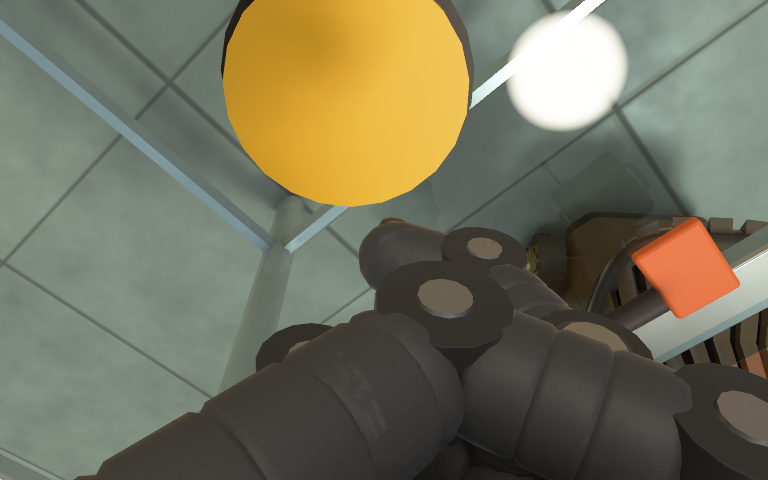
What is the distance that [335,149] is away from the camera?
228 millimetres

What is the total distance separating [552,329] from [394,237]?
2.40 inches

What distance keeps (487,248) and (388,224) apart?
0.02 metres

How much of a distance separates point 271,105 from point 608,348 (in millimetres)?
184

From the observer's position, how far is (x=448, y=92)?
0.708 ft

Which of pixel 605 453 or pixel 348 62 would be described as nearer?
pixel 605 453

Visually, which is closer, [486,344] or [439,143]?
[486,344]

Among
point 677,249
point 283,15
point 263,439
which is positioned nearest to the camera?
point 263,439

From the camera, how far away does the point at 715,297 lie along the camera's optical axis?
1.025 ft

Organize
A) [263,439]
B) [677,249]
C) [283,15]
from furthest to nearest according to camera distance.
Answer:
[677,249]
[283,15]
[263,439]

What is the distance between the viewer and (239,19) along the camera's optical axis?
21.6 centimetres

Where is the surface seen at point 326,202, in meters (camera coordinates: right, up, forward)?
(-0.026, 0.017, 0.241)

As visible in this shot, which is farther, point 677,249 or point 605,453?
point 677,249

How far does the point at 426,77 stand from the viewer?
0.21 m

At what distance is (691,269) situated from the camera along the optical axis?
0.30 meters

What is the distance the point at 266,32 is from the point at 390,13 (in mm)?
48

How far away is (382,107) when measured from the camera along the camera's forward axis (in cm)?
21.9

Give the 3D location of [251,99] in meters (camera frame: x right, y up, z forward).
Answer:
(-0.054, 0.057, 0.216)

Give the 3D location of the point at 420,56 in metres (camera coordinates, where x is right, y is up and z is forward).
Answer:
(0.014, 0.072, 0.208)

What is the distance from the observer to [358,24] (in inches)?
7.93

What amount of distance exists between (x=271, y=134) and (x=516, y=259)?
141 mm

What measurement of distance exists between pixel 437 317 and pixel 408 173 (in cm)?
17.6

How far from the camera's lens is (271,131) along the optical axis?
223 millimetres
